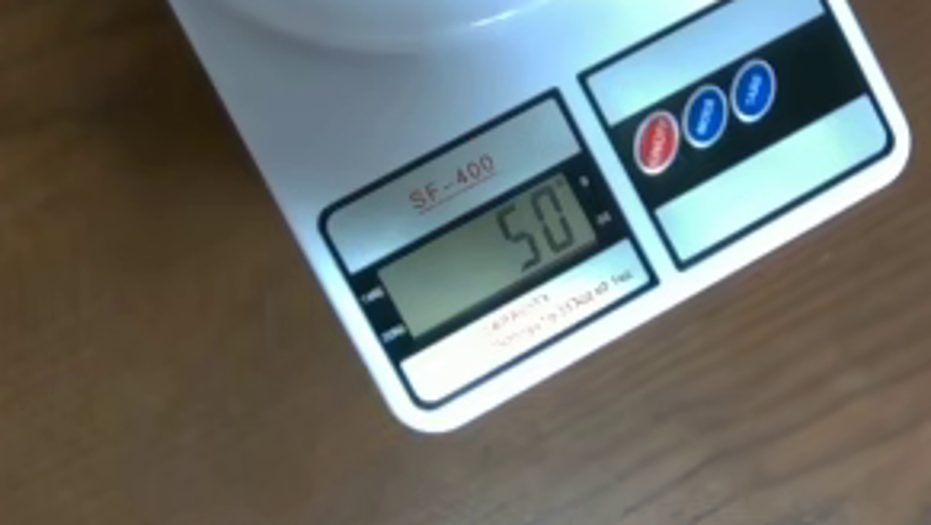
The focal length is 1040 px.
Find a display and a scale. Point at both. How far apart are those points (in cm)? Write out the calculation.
Display: pixel (526, 235), depth: about 25.7 cm
Scale: pixel (555, 91), depth: about 25.8 cm
Offset across the image: about 3.6 cm
Depth offset = 25.8 - 25.7 = 0.1 cm
Distance = sqrt(offset across the image^2 + depth offset^2) = sqrt(3.6^2 + 0.1^2) = 3.6 cm
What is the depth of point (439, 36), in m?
0.241
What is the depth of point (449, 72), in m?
0.255
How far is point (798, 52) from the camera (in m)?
0.267
